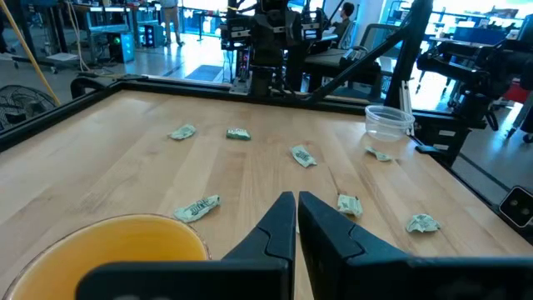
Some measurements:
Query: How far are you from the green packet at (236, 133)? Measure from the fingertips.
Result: about 421 millimetres
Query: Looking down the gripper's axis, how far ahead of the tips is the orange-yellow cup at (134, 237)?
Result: about 35 millimetres
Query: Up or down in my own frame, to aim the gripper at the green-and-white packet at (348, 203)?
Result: down
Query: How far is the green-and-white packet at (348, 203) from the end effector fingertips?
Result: about 279 millimetres
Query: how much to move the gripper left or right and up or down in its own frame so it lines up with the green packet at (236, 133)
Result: 74 millimetres to the left, 88 millimetres down
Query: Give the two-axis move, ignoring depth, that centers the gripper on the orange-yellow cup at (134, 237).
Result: 89 millimetres to the left, 46 millimetres down
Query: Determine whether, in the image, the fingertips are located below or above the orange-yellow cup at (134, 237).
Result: above
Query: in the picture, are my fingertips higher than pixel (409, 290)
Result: yes
